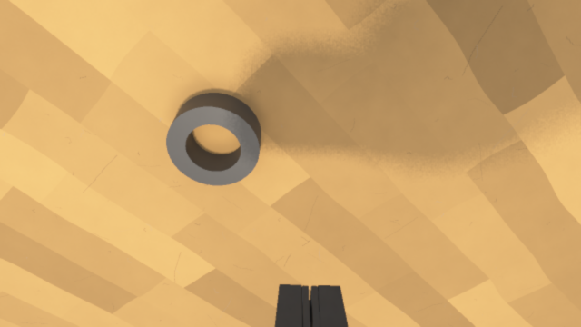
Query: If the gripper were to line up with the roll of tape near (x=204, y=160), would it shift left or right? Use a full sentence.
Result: With the gripper as reference, the roll of tape near (x=204, y=160) sits to the left.
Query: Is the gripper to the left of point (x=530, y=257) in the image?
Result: Yes
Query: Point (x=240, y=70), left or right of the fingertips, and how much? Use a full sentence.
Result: Seen from the wrist camera, point (x=240, y=70) is offset from the fingertips by 3.6 cm left.
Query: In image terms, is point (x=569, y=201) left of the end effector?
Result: No
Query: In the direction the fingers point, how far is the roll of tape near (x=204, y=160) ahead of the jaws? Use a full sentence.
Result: Ignoring sideways offset, the roll of tape near (x=204, y=160) is ahead of the fingertips along the approach axis by 10.5 cm.
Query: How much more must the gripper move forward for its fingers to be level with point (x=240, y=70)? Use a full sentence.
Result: The approach-axis offset between the TCP and point (x=240, y=70) is 11.6 cm.
